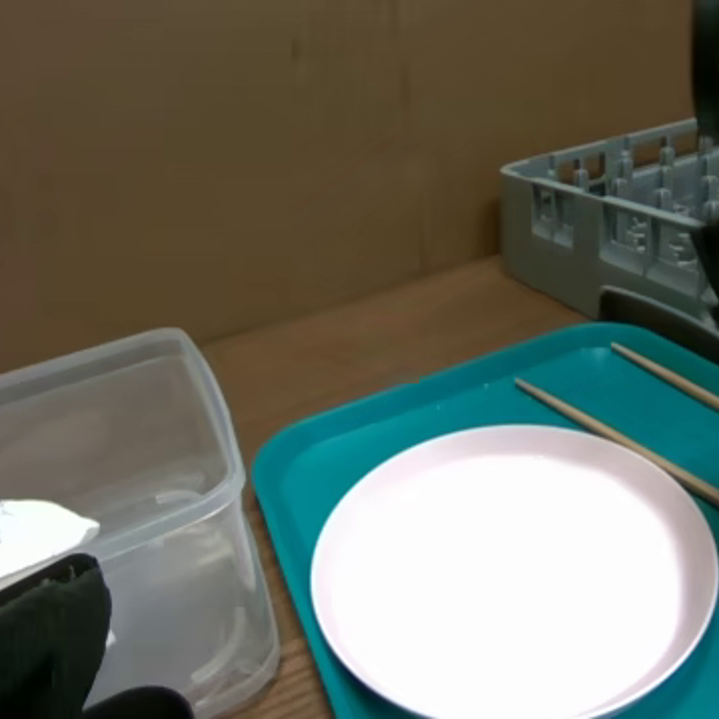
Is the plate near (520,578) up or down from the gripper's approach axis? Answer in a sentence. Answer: For pointing at the plate near (520,578), the required vertical shift in the gripper's frame is down.
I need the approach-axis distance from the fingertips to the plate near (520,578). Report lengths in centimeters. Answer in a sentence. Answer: The approach depth from the fingertips to the plate near (520,578) is about 16.1 cm.
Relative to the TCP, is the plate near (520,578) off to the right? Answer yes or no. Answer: yes
